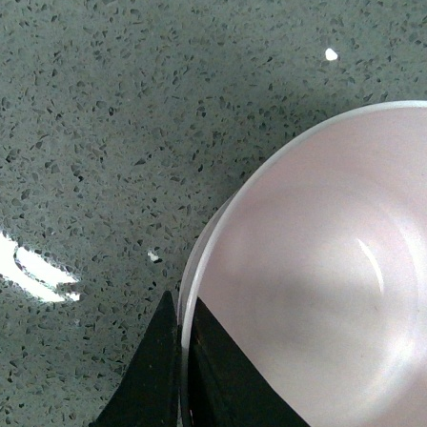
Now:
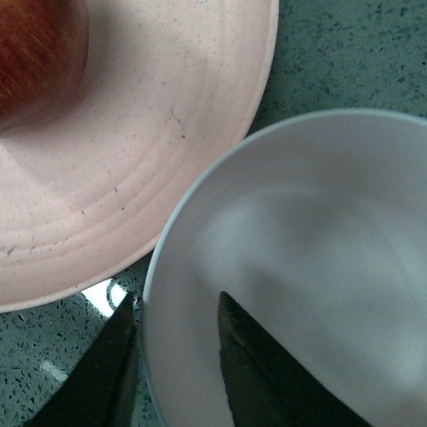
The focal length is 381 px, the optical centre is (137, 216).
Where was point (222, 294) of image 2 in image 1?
on the gripper
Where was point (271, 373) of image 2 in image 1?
on the gripper
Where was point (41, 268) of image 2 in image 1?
out of view
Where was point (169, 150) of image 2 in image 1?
out of view
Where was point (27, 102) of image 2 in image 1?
out of view
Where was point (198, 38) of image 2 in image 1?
out of view
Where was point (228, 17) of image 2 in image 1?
out of view
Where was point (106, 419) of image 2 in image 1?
on the gripper
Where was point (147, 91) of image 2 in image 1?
out of view
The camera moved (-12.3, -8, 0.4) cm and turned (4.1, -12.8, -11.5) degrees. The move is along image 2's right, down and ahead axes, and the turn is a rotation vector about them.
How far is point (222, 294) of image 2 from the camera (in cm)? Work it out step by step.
Match in image 1: it moves with the camera, so can't triangulate
Estimated depth ≈ 9.9 cm
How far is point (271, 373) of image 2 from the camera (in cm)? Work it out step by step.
Match in image 1: it moves with the camera, so can't triangulate
Estimated depth ≈ 7.1 cm
